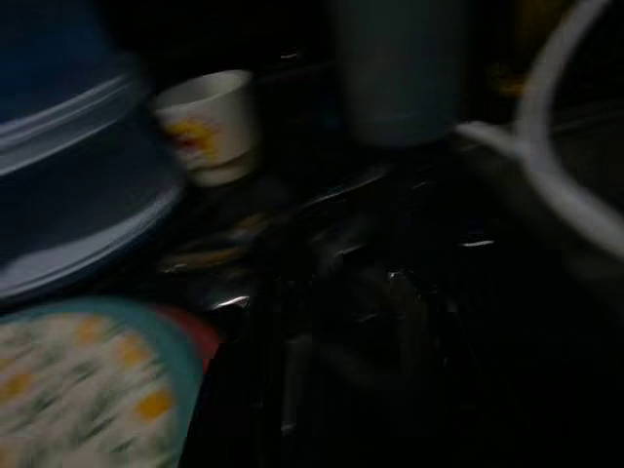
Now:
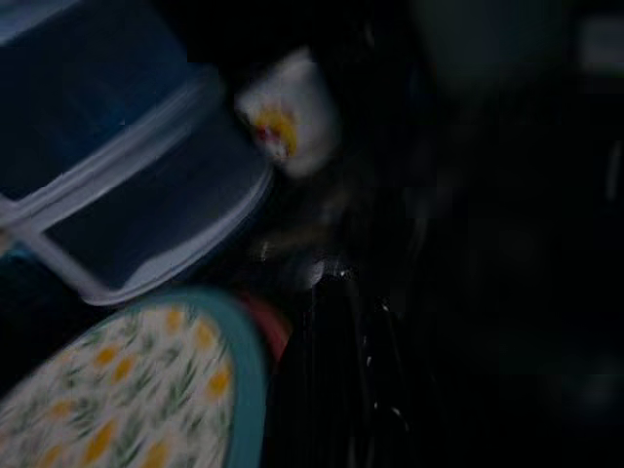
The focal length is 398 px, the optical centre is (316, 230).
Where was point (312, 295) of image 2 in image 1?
on the gripper
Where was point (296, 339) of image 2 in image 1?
on the gripper
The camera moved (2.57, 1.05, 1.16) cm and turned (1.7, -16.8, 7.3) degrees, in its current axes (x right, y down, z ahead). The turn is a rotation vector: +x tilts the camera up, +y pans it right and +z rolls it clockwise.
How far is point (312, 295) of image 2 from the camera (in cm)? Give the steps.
In image 1: it moves with the camera, so can't triangulate
Depth by eye ≈ 9.5 cm
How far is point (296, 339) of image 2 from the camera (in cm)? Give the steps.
In image 1: it moves with the camera, so can't triangulate
Depth by eye ≈ 8.4 cm
